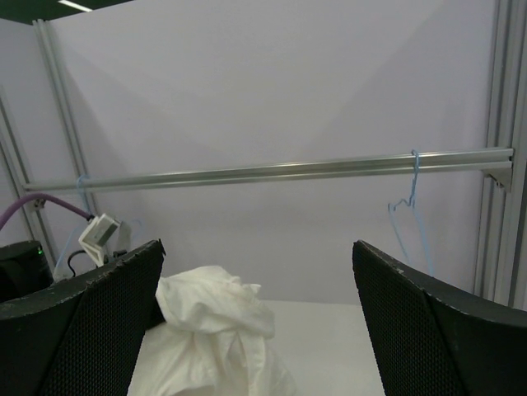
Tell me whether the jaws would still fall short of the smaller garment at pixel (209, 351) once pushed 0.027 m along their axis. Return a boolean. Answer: true
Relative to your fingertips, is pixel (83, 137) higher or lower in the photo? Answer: higher
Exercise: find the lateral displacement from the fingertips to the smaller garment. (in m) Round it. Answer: left: 0.07 m
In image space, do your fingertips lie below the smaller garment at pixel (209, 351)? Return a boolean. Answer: false
